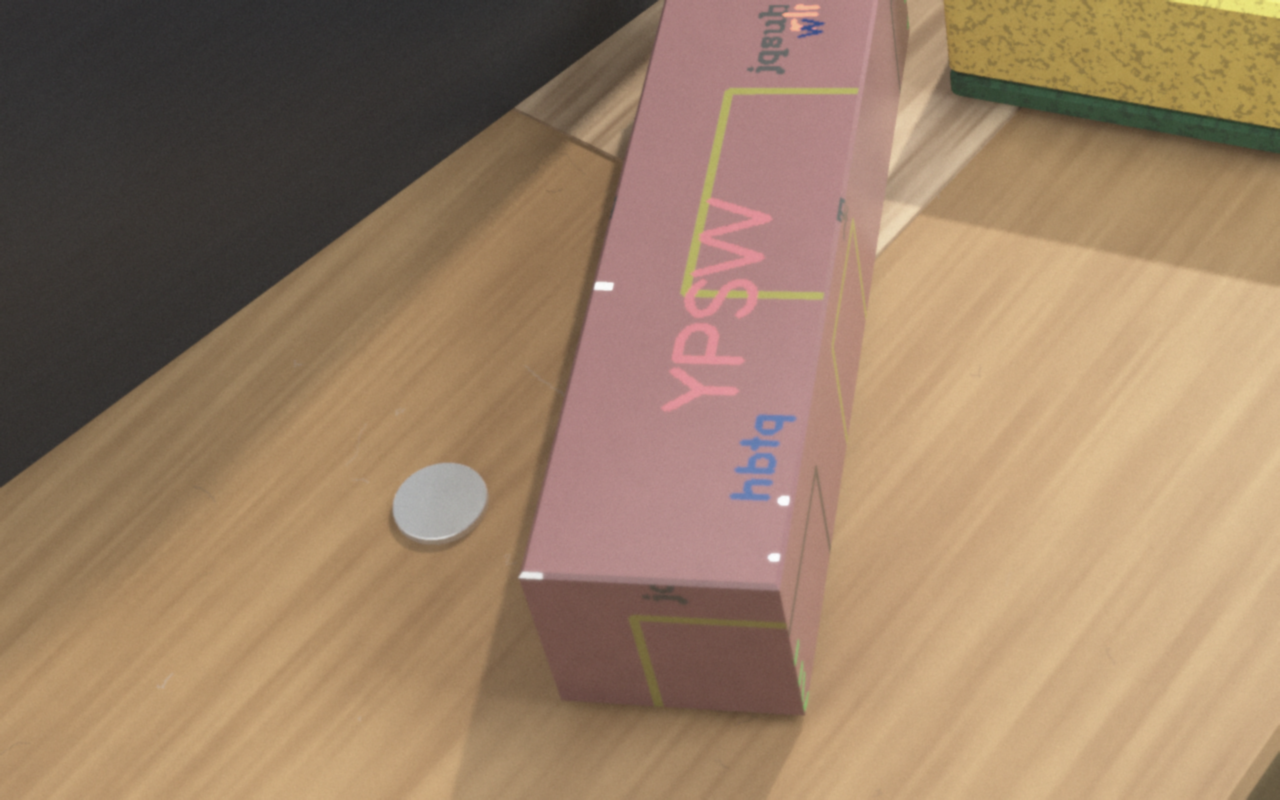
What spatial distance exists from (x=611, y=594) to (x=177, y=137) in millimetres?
139

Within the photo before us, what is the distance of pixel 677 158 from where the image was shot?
0.44m

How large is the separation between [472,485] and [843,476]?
0.07 metres

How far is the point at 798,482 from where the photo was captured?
38.9cm

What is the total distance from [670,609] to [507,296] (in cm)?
11.7

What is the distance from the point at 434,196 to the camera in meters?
0.51

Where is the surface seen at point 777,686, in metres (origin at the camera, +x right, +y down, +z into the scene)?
(0.023, 0.049, 0.397)

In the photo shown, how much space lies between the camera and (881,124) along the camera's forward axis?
0.47 meters

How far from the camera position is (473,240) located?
49.5 cm

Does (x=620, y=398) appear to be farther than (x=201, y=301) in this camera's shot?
No

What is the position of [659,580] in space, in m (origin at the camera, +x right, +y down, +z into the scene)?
(0.003, 0.029, 0.379)

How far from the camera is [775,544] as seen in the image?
0.38 meters

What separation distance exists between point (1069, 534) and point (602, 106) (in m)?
0.15

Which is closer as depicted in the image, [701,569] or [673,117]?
[701,569]

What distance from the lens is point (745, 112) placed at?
0.45 metres

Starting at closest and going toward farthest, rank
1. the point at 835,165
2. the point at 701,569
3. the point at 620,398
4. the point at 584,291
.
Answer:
1. the point at 701,569
2. the point at 620,398
3. the point at 835,165
4. the point at 584,291

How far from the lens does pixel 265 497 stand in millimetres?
458
